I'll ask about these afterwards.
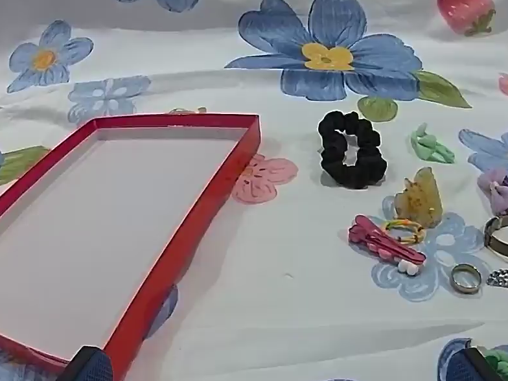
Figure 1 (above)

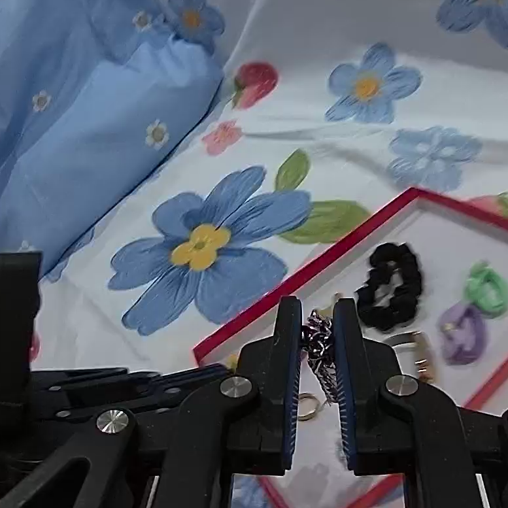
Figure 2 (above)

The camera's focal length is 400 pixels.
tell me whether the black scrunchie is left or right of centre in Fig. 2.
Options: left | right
right
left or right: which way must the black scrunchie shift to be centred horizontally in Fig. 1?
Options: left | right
left
